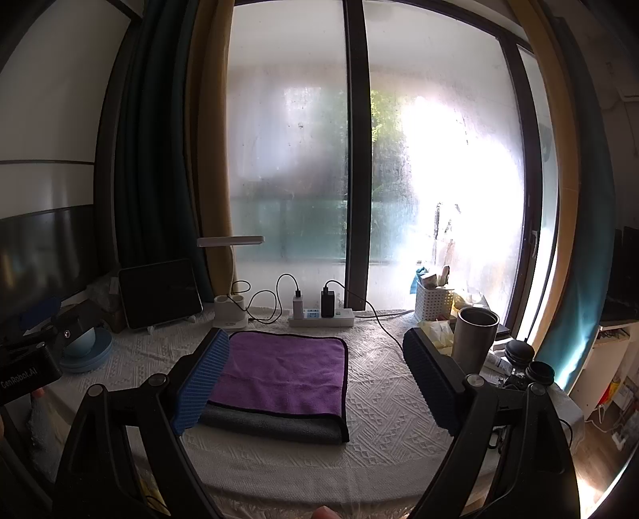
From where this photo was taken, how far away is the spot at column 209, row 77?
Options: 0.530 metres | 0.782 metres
0.530 metres
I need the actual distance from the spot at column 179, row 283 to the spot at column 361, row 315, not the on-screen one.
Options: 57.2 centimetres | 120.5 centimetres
57.2 centimetres
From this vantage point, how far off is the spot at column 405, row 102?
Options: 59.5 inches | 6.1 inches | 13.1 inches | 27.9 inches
27.9 inches
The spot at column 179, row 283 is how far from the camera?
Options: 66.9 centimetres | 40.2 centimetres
66.9 centimetres
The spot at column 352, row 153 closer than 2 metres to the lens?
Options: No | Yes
Yes
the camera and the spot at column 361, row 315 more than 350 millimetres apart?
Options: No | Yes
Yes
